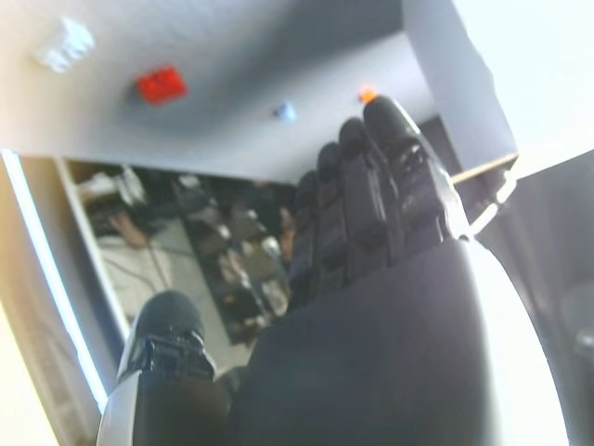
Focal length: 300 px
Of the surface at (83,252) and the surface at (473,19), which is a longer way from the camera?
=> The surface at (83,252), by depth.
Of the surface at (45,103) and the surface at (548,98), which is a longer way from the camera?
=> The surface at (45,103), by depth.
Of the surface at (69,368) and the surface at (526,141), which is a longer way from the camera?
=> The surface at (69,368), by depth.
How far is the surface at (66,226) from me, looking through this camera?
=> Approximately 49.3 cm.
